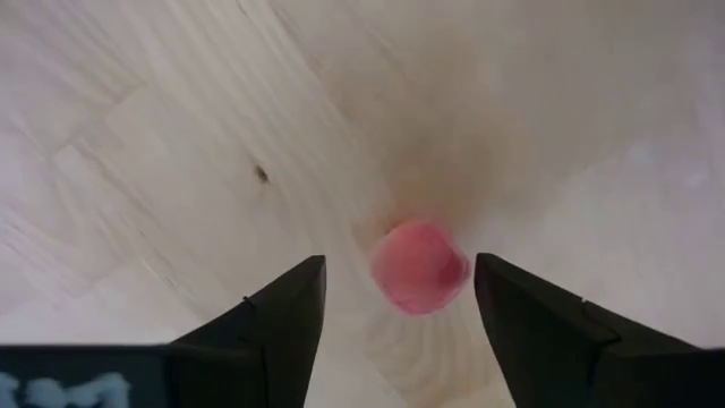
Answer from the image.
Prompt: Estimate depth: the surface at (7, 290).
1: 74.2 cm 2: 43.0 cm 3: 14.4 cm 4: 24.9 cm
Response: 3

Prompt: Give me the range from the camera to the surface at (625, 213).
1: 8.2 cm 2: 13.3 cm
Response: 2

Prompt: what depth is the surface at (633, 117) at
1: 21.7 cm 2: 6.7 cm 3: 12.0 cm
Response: 3

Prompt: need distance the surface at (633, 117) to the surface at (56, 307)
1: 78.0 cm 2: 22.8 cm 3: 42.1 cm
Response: 2

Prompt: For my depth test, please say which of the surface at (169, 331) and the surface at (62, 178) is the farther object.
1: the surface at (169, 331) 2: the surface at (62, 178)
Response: 1

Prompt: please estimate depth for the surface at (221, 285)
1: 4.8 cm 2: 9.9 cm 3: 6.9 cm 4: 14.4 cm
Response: 4

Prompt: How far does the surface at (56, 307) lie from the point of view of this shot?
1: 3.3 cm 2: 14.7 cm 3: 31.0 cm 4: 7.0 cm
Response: 2

